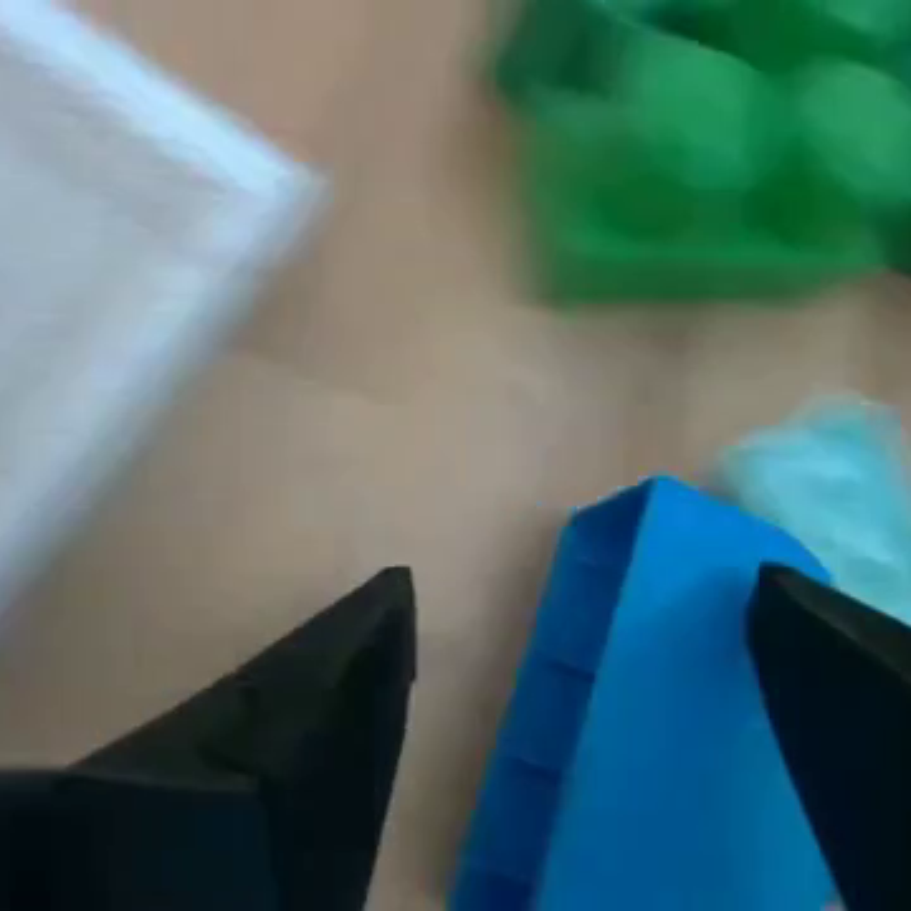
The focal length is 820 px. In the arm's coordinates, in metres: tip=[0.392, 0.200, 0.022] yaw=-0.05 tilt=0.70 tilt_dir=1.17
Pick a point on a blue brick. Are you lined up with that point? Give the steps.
Blue brick: pixel (636, 697)
Spot straight below the gripper: (580, 597)
Error right in the image ≈ 0.005 m
Error up in the image ≈ -0.013 m
Image right, in the arm's axes = (cos(yaw), sin(yaw)) = (cos(-0.05), sin(-0.05)) = (0.999, -0.050)
Image up, in the arm's axes = (-sin(yaw), cos(yaw)) = (0.050, 0.999)
Move = error right * image right + error up * image up = 0.005 * (0.999, -0.050) + (-0.013) * (0.050, 0.999) = (0.004, -0.013) m
Goal = tip + move = (0.392, 0.200) + (0.004, -0.013) = (0.396, 0.187) m
Length of the move = sqrt(0.004^2 + (-0.013)^2) = 0.014 m
Lined up (within 0.02 m)? 0.014 < 0.02, so yes
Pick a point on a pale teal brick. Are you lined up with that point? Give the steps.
Pale teal brick: pixel (856, 520)
Spot straight below the gripper: (580, 597)
Error right in the image ≈ 0.051 m
Error up in the image ≈ 0.016 m
Image right, in the arm's axes = (cos(yaw), sin(yaw)) = (cos(-0.05), sin(-0.05)) = (0.999, -0.050)
Image up, in the arm's axes = (-sin(yaw), cos(yaw)) = (0.050, 0.999)
Move = error right * image right + error up * image up = 0.051 * (0.999, -0.050) + 0.016 * (0.050, 0.999) = (0.052, 0.013) m
Goal = tip + move = (0.392, 0.200) + (0.052, 0.013) = (0.444, 0.213) m
Length of the move = sqrt(0.052^2 + 0.013^2) = 0.054 m
Lined up (within 0.02 m)? 0.054 >= 0.02, so no
